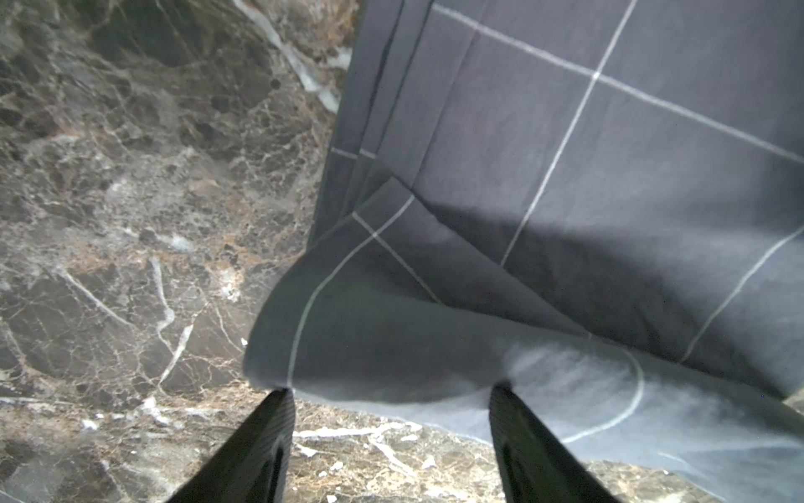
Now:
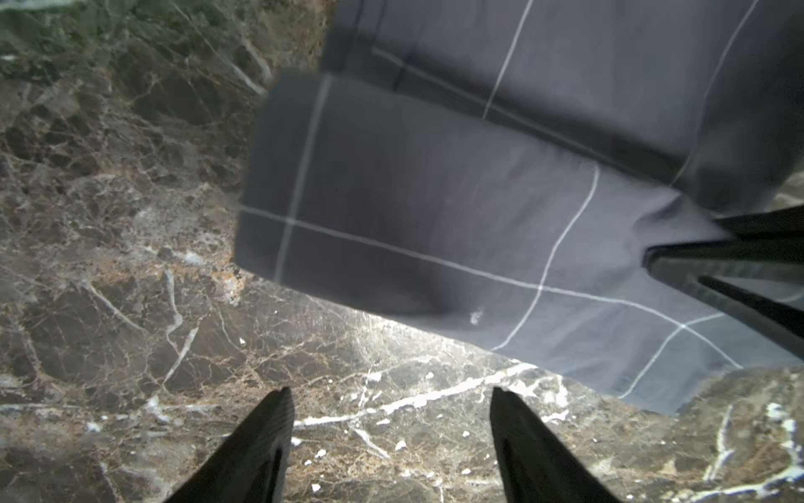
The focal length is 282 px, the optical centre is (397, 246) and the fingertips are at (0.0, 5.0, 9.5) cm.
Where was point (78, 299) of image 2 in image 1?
[55, 288]
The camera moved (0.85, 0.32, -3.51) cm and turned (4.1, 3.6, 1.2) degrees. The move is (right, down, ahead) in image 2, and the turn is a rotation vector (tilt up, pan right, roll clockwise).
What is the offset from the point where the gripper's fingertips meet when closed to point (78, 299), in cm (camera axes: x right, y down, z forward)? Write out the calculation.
In image 1: (55, 288)
Lens distortion: small
Corrected for the turn = (55, 288) rotated by (-4.1, -3.6, -1.2) degrees = (3, 322)
Shift in x = 3 − 78 = -75 px
Pixels from centre = 3 − 397 = -394 px
Depth = (focal length × move right − pixels from centre × move ahead) / shift = (282 × 0.85 − (-394) × (-3.51)) / (-75) = (239.7 − 1382.94) / (-75) = -1143.24 / (-75) = 15.2 cm
Right of the camera ≈ -17.3 cm
Down from the camera ≈ 2.7 cm
Offset = (right, down, depth) − fingertips = (-17.3, 2.7, 15.2) − (0.0, 5.0, 9.5) = (-17.3, -2.3, 5.7) cm
Would closing now pinch that exact spot? no
